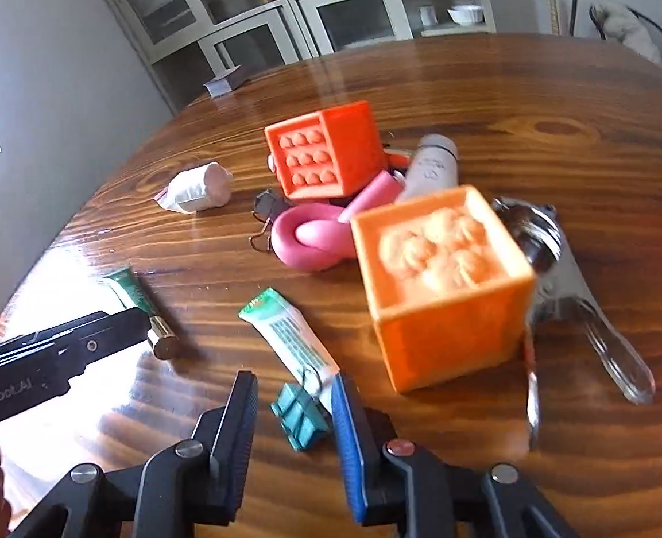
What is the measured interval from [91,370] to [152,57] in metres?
1.863

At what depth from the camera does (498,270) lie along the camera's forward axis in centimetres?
10.2

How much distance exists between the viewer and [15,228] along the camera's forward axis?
926mm

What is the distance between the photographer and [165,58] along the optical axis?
1483 mm

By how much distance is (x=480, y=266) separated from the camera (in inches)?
4.10

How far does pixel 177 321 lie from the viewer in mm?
206

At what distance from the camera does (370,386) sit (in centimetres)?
14.3

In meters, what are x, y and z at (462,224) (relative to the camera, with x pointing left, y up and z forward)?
(-0.047, 0.016, 0.119)

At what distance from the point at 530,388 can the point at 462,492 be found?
0.054 meters

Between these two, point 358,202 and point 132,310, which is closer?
point 132,310

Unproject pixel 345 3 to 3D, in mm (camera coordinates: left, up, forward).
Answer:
(-102, 1151, 1219)

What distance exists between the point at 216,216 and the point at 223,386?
0.161 meters

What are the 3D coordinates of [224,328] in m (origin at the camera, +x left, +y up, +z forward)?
(0.059, -0.033, 0.190)

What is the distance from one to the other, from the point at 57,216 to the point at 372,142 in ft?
4.704

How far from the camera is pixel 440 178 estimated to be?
19.4 centimetres

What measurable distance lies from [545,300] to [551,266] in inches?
0.71

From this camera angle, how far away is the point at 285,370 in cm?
16.0

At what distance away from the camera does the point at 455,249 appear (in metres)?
0.113

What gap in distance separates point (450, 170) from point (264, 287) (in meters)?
0.131

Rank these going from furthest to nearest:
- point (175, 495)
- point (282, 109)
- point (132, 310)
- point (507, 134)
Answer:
1. point (282, 109)
2. point (507, 134)
3. point (132, 310)
4. point (175, 495)

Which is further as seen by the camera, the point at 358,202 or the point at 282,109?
the point at 282,109

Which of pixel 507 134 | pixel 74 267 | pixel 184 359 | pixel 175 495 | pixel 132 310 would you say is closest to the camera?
pixel 175 495

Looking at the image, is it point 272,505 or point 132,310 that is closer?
point 272,505
